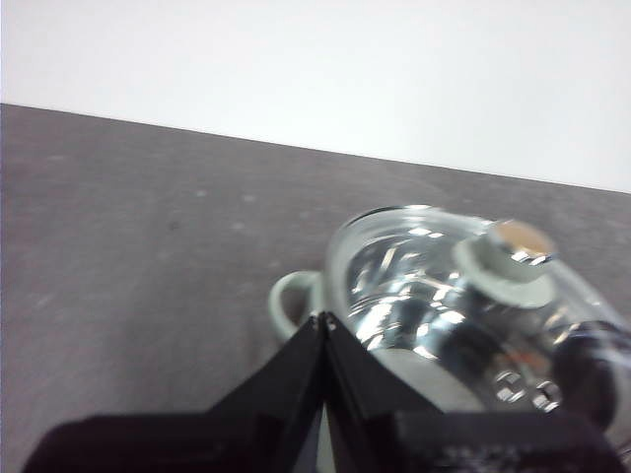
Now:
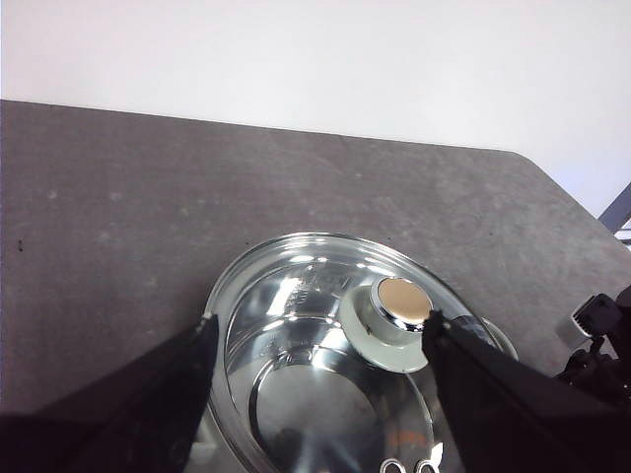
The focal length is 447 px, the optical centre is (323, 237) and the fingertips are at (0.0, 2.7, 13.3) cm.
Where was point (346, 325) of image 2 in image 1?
[463, 265]
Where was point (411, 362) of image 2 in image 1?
[531, 297]
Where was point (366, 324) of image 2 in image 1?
[483, 262]
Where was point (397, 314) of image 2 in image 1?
[517, 248]
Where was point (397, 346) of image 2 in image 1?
[516, 282]
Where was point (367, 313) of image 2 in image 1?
[484, 254]
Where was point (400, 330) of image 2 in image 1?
[520, 265]
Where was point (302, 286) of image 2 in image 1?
[412, 263]
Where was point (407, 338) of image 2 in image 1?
[527, 274]
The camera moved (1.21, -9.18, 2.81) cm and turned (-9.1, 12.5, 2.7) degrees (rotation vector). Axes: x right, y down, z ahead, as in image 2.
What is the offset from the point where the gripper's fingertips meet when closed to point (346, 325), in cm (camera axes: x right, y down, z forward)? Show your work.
Same point in image 1: (463, 265)
Lens distortion: small
With the camera's turn undone = (463, 265) rotated by (9.1, -12.5, -2.7) degrees = (361, 190)
Shift in y = 190 - 325 = -135 px
Pixels from centre = 190 - 237 = -47 px
Depth = (focal length * move down - pixels from centre * move ahead) / shift = (447 * (-9.18) - (-47) * 2.81) / (-135) = (-4103.46 - (-132.07)) / (-135) = -3971.39 / (-135) = 29.4 cm
Right of the camera = (x - centre x) * depth / focal length = (346 - 323) * 29.4 / 447 = 1.5 cm
Down from the camera = (y - centre y) * depth / focal length = (325 - 237) * 29.4 / 447 = 5.8 cm
From the fingertips = (right, down, depth) - fingertips = (1.5, 5.8, 29.4) - (0.0, 2.7, 13.3) = (1.5, 3.1, 16.1) cm
Between the fingers? no
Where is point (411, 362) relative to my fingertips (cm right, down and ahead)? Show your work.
Same point in image 1: (531, 297)
Lens distortion: small
With the camera's turn undone = (531, 297) rotated by (9.1, -12.5, -2.7) degrees = (421, 217)
Shift in y = 217 - 362 = -145 px
Pixels from centre = 217 - 237 = -20 px
Depth = (focal length * move down - pixels from centre * move ahead) / shift = (447 * (-9.18) - (-20) * 2.81) / (-145) = (-4103.46 - (-56.2)) / (-145) = -4047.26 / (-145) = 27.9 cm
Right of the camera = (x - centre x) * depth / focal length = (411 - 323) * 27.9 / 447 = 5.5 cm
Down from the camera = (y - centre y) * depth / focal length = (362 - 237) * 27.9 / 447 = 7.8 cm
From the fingertips = (right, down, depth) - fingertips = (5.5, 7.8, 27.9) - (0.0, 2.7, 13.3) = (5.5, 5.1, 14.6) cm
Between the fingers? no
